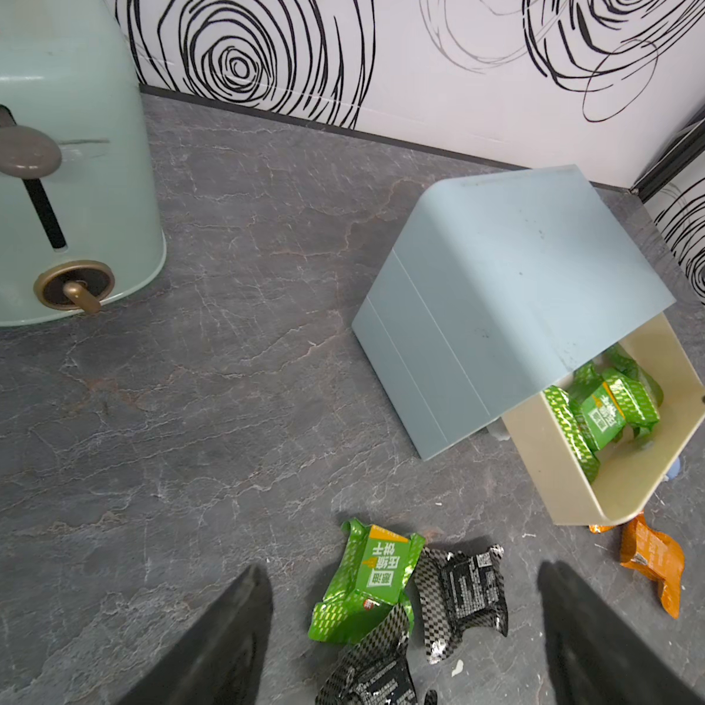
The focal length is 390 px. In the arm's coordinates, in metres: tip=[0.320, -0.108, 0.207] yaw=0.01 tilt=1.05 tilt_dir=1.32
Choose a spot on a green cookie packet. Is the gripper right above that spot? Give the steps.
Green cookie packet: at (379, 556)
Where the gripper would land: (275, 593)
Error right in the picture ≈ 0.063 m
Error up in the picture ≈ 0.021 m
Picture right, in the arm's axes = (cos(yaw), sin(yaw)) = (cos(0.01), sin(0.01)) = (1.000, 0.010)
Picture up, in the arm's axes = (-sin(yaw), cos(yaw)) = (-0.010, 1.000)
Move = error right × picture right + error up × picture up = 0.063 × (1.000, 0.010) + 0.021 × (-0.010, 1.000) = (0.063, 0.022) m
Goal = tip + move = (0.320, -0.108) + (0.063, 0.022) = (0.383, -0.086) m
Distance to move = √(0.063² + 0.022²) = 0.067 m
Lined up (within 0.02 m)? 0.067 ≥ 0.02, so no
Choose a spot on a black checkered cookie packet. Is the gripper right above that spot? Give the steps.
Black checkered cookie packet: at (457, 581)
Where the gripper would land: (275, 593)
Error right in the picture ≈ 0.126 m
Error up in the picture ≈ 0.009 m
Picture right, in the arm's axes = (cos(yaw), sin(yaw)) = (cos(0.01), sin(0.01)) = (1.000, 0.010)
Picture up, in the arm's axes = (-sin(yaw), cos(yaw)) = (-0.010, 1.000)
Move = error right × picture right + error up × picture up = 0.126 × (1.000, 0.010) + 0.009 × (-0.010, 1.000) = (0.126, 0.010) m
Goal = tip + move = (0.320, -0.108) + (0.126, 0.010) = (0.446, -0.098) m
Distance to move = √(0.126² + 0.010²) = 0.126 m
Lined up (within 0.02 m)? 0.126 ≥ 0.02, so no
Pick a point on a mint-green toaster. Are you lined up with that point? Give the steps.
Mint-green toaster: at (3, 81)
Where the gripper would land: (275, 593)
Error right in the picture ≈ -0.155 m
Error up in the picture ≈ 0.162 m
Picture right, in the arm's axes = (cos(yaw), sin(yaw)) = (cos(0.01), sin(0.01)) = (1.000, 0.010)
Picture up, in the arm's axes = (-sin(yaw), cos(yaw)) = (-0.010, 1.000)
Move = error right × picture right + error up × picture up = -0.155 × (1.000, 0.010) + 0.162 × (-0.010, 1.000) = (-0.157, 0.160) m
Goal = tip + move = (0.320, -0.108) + (-0.157, 0.160) = (0.163, 0.052) m
Distance to move = √((-0.157)² + 0.160²) = 0.224 m
Lined up (within 0.02 m)? 0.224 ≥ 0.02, so no
